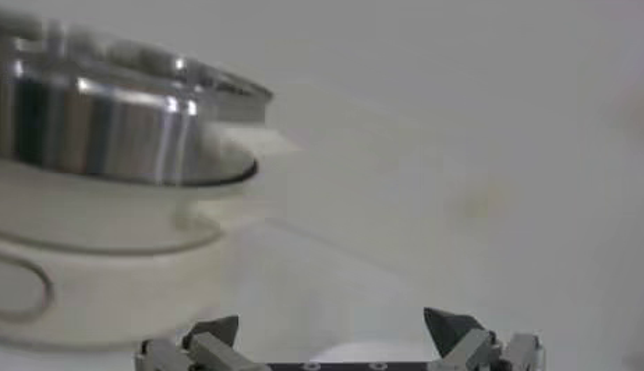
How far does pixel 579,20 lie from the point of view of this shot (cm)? 58.3 cm
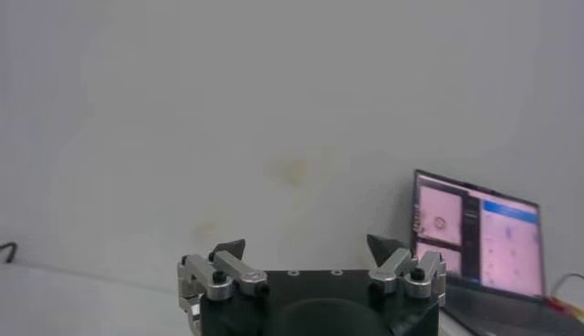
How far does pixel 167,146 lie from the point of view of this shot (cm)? 65.3 cm
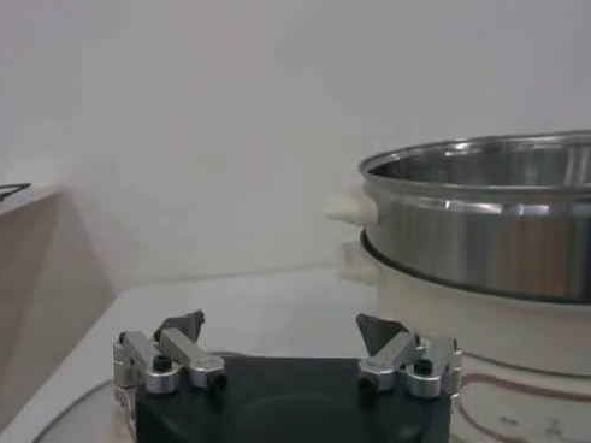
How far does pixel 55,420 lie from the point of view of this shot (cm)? 40.6 cm
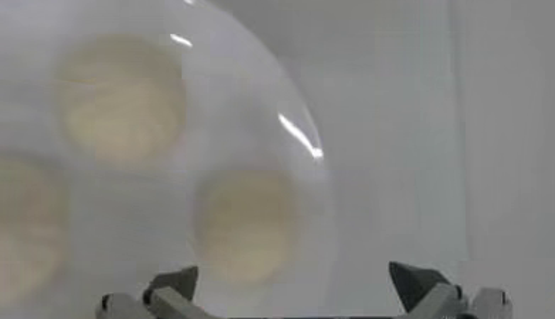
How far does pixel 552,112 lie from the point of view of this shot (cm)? 46.5 cm
